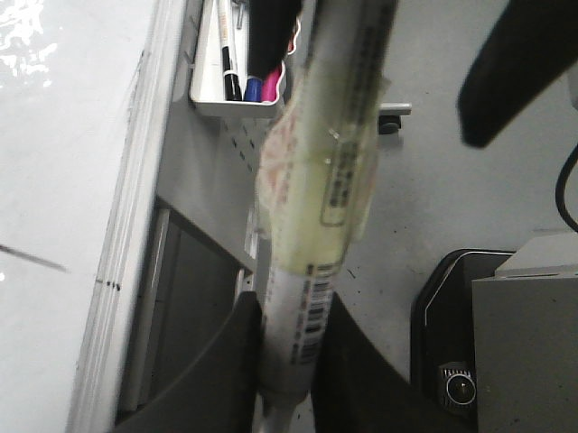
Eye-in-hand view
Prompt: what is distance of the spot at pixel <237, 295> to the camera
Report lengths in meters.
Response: That's 0.598m.

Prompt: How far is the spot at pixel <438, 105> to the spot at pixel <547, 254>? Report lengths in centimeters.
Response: That's roughly 53.4cm.

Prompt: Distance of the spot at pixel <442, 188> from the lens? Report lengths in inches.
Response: Depth: 42.4in.

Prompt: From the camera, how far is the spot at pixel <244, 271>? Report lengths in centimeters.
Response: Depth: 61.2cm.

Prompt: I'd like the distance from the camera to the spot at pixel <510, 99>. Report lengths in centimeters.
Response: I'd estimate 7.8cm.

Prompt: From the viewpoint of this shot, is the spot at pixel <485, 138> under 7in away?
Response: Yep

